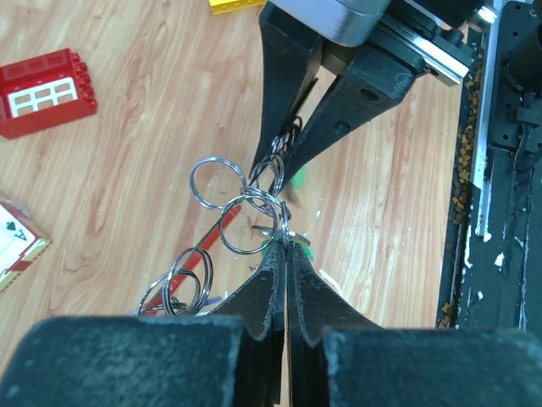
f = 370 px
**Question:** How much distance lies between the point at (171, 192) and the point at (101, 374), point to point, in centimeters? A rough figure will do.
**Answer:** 37 cm

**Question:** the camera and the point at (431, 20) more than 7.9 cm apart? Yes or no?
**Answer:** yes

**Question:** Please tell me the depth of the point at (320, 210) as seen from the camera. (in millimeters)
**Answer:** About 386 mm from the camera.

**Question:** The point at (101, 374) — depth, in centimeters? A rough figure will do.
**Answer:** 3 cm from the camera.

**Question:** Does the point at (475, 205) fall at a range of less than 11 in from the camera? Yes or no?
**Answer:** no

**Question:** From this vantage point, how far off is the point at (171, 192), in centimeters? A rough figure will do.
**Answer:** About 39 cm from the camera.

